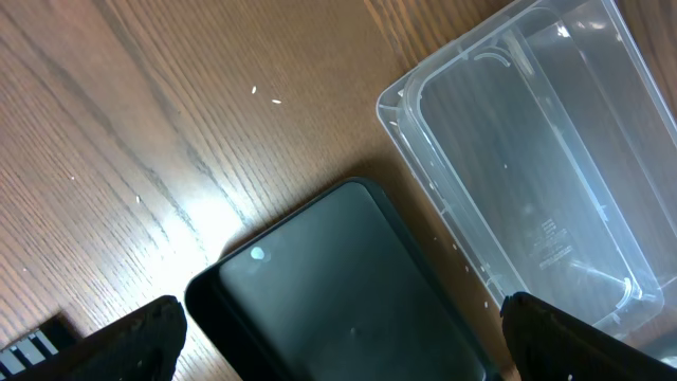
the surface at (486, 238) distance from lens (centimeters) ... 32
the surface at (513, 71) vs the surface at (596, 341) farther ... surface at (513, 71)
measured depth of the surface at (583, 228) (centimeters) ... 33
the surface at (596, 341) / the surface at (357, 29) distance (centimeters) ... 28
estimated depth of the surface at (357, 29) (centimeters) ... 29
the surface at (562, 234) z-depth (centimeters) ... 33
the surface at (286, 93) depth estimate (centimeters) ... 30
distance between the surface at (286, 93) and the surface at (486, 238) (centimeters) ... 23
